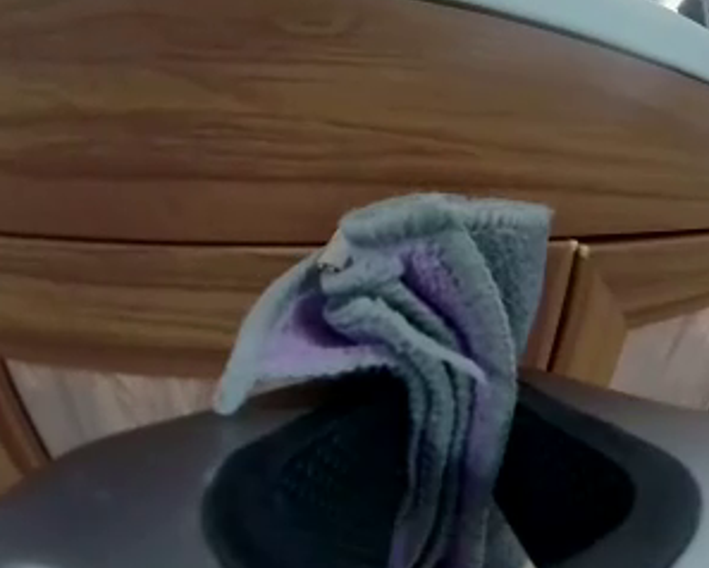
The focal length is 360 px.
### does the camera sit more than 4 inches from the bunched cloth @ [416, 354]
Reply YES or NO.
NO

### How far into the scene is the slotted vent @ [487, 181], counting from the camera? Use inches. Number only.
slotted vent not found

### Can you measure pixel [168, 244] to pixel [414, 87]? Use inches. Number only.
3.2

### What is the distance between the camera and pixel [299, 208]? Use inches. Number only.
4.0

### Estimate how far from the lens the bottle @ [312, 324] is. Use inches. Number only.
bottle not found

